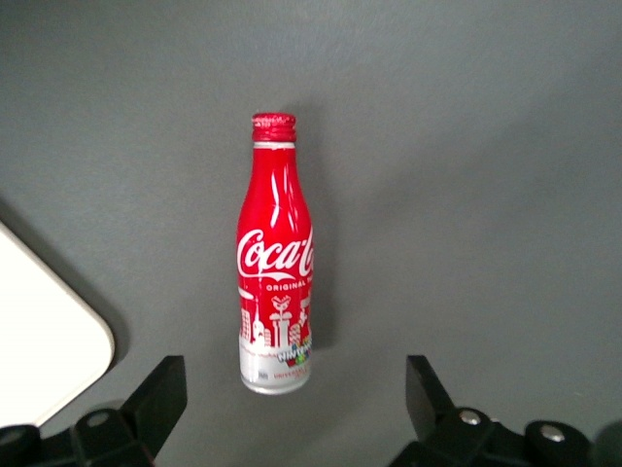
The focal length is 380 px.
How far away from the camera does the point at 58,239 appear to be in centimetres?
27.9

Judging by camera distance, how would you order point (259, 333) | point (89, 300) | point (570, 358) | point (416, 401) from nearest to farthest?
point (416, 401)
point (259, 333)
point (89, 300)
point (570, 358)

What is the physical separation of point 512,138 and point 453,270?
0.107 meters

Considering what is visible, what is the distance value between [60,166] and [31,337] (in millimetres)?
139

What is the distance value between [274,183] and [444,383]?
222 millimetres

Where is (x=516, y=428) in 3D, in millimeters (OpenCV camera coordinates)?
(177, 171, 326)

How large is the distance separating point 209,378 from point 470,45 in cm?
32.1

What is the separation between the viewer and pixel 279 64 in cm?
25.6

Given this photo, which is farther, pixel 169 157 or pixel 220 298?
pixel 220 298

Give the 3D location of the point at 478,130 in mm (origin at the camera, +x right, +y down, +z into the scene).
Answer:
(118, -74, 269)

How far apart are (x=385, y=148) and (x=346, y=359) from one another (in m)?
0.171

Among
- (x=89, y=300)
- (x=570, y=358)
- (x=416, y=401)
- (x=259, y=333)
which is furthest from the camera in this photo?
(x=570, y=358)

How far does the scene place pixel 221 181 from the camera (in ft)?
0.894

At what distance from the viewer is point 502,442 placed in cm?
9.2

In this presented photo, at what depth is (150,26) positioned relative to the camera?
249 mm

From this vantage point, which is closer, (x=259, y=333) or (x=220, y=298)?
(x=259, y=333)

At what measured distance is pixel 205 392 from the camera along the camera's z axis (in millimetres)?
311

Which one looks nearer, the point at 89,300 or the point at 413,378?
the point at 413,378

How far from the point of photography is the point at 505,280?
0.295 metres

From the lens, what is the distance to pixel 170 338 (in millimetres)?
299

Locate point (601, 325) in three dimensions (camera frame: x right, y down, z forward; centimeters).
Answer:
(23.6, 7.6, 30.6)

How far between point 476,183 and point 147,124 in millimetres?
242

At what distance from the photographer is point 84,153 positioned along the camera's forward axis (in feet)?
0.871
